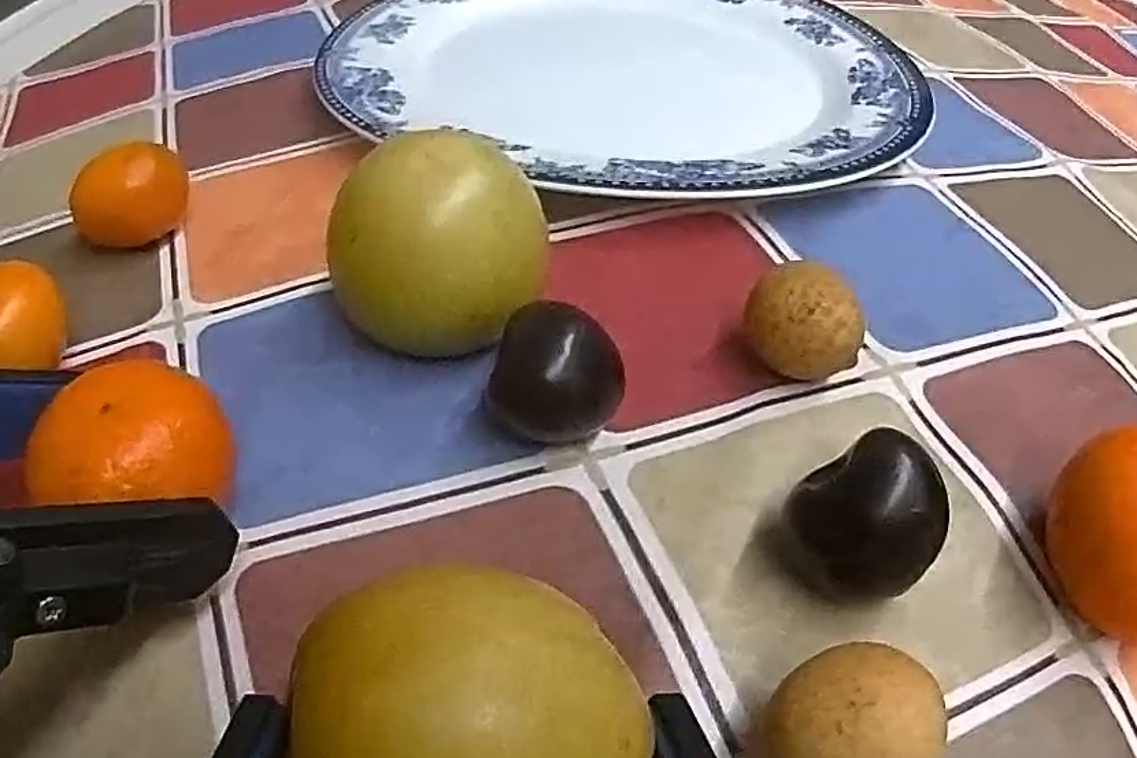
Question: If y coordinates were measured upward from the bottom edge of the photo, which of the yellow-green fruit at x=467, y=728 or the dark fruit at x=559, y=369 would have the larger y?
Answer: the dark fruit

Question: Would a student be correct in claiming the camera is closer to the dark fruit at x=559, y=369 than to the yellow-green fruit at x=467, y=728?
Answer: no

